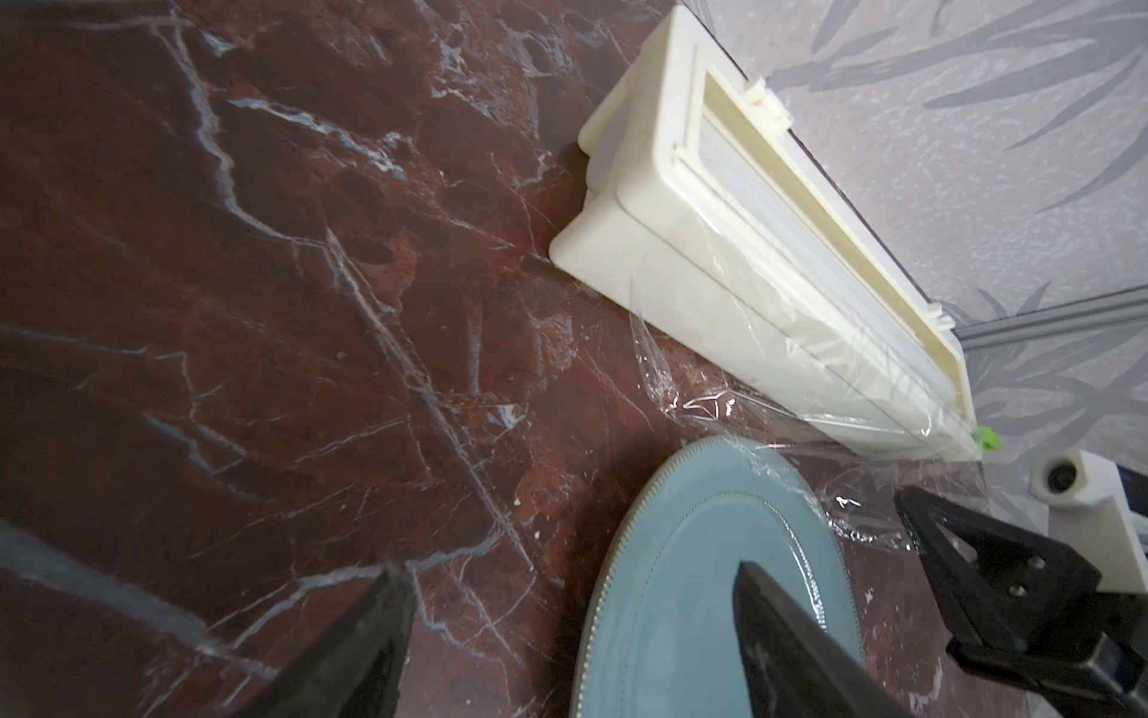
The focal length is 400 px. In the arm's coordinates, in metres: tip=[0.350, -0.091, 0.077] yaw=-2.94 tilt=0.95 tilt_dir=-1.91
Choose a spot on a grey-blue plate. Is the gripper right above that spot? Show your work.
Grey-blue plate: pixel (723, 510)
Where the gripper would land: (464, 552)
Error right in the picture ≈ 0.138 m
Error up in the picture ≈ 0.011 m
Picture right, in the arm's axes = (cos(yaw), sin(yaw)) = (cos(-2.94), sin(-2.94)) = (-0.980, -0.200)
Picture up, in the arm's axes = (-sin(yaw), cos(yaw)) = (0.200, -0.980)
Move = error right × picture right + error up × picture up = 0.138 × (-0.980, -0.200) + 0.011 × (0.200, -0.980) = (-0.133, -0.038) m
Target = tip + move = (0.350, -0.091) + (-0.133, -0.038) = (0.217, -0.129) m
Length of the move = √((-0.133)² + (-0.038)²) = 0.138 m
Lined up (within 0.02 m)? 0.138 ≥ 0.02, so no
